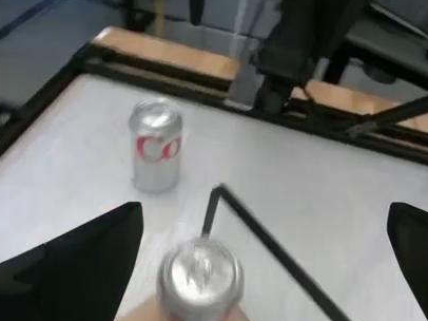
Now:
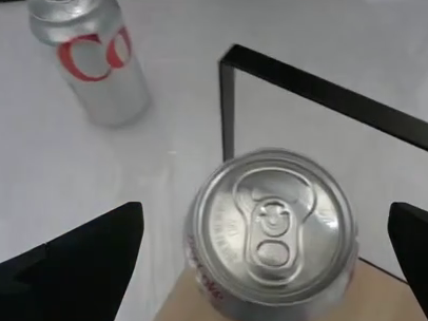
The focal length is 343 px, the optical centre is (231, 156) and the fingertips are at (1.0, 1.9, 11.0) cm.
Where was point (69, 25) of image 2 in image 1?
[150, 128]
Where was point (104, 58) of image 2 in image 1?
[161, 151]
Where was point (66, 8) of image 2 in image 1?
[152, 119]
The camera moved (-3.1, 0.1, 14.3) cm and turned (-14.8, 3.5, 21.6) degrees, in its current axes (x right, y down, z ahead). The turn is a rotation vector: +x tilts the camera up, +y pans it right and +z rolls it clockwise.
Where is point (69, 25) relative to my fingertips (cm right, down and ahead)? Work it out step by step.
Same point in image 1: (150, 128)
Lens distortion: small
Corrected for the turn = (150, 128) rotated by (14.8, -3.5, -21.6) degrees = (102, 75)
Shift in y = 75 - 25 = 50 px
Pixels from centre = 75 - 156 = -81 px
Depth = (focal length * move down - pixels from centre * move ahead) / shift = (343 * 0.1 - (-81) * 14.3) / 50 = (34.3 - (-1158.3)) / 50 = 1192.6 / 50 = 23.9 cm
Right of the camera: about -11.4 cm
Down from the camera: about -9.2 cm
Offset = (right, down, depth) - fingertips = (-11.4, -9.2, 23.9) - (1.0, 1.9, 11.0) = (-12.4, -11.1, 12.9) cm
Between the fingers? no
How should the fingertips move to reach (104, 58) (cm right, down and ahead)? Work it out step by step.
Same point in image 1: (161, 151)
Lens distortion: small
Corrected for the turn = (161, 151) rotated by (14.8, -3.5, -21.6) degrees = (123, 93)
Shift in y = 93 - 58 = 35 px
Pixels from centre = 93 - 156 = -63 px
Depth = (focal length * move down - pixels from centre * move ahead) / shift = (343 * 0.1 - (-63) * 14.3) / 35 = (34.3 - (-900.9)) / 35 = 935.2 / 35 = 26.7 cm
Right of the camera = (x - centre x) * depth / focal length = (104 - 231) * 26.7 / 343 = -9.9 cm
Down from the camera = (y - centre y) * depth / focal length = (58 - 156) * 26.7 / 343 = -7.6 cm
Offset = (right, down, depth) - fingertips = (-9.9, -7.6, 26.7) - (1.0, 1.9, 11.0) = (-10.9, -9.5, 15.7) cm
Between the fingers? no
